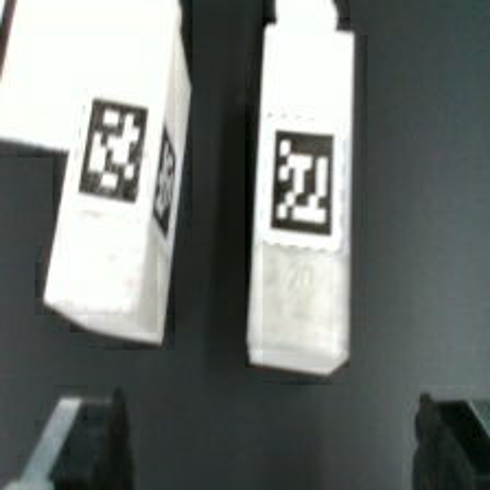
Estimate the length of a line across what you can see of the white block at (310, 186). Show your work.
Physical size ≈ 2.9 cm
Edges: (257, 186), (348, 187)
Size in pixels = √((348 - 257)² + (187 - 186)²) = 91 px
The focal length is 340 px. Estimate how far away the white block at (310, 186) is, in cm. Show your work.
Distance = focal length × physical size / size in pixels = 340 × 2.9 / 91 = 10.8 cm
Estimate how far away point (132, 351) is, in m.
0.134
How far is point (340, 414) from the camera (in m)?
0.129
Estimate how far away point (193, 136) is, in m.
0.146
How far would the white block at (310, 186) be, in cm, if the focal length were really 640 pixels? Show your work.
Distance = focal length × physical size / size in pixels = 640 × 2.9 / 91 = 20.4 cm
